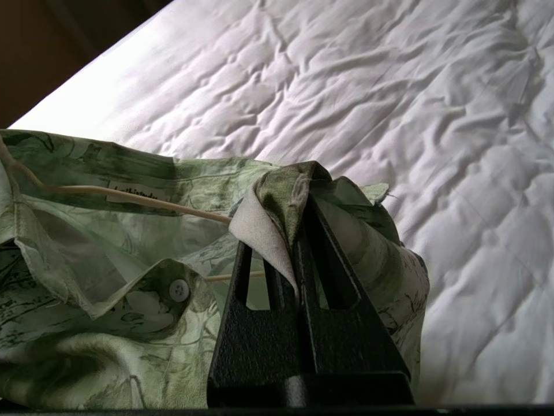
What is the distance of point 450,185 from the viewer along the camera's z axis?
49.3 centimetres

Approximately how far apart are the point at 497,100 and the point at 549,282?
0.863 ft

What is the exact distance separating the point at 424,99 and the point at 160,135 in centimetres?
43.0

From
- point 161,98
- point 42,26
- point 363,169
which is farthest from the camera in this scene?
point 42,26

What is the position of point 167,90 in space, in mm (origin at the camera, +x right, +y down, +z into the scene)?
(-210, -223, 689)

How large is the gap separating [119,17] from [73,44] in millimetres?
234

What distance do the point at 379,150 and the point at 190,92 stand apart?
359 mm

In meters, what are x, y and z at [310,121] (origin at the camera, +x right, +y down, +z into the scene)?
(0.052, -0.137, 0.590)

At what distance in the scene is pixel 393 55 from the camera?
623 millimetres

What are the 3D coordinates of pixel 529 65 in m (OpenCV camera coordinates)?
(0.367, -0.208, 0.562)

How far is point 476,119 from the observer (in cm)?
53.2

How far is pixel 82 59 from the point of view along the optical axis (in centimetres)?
153.1

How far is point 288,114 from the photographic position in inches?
23.94

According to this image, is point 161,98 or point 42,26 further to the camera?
point 42,26

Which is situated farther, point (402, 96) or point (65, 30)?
point (65, 30)

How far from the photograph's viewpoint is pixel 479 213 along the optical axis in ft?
1.53

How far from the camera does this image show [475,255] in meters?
0.44

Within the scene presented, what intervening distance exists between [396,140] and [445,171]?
0.08m

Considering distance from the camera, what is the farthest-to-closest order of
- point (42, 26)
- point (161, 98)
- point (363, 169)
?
point (42, 26) > point (161, 98) > point (363, 169)

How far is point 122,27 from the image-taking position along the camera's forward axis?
157.9 centimetres

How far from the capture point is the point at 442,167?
509 millimetres

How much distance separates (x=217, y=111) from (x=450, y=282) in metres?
0.45
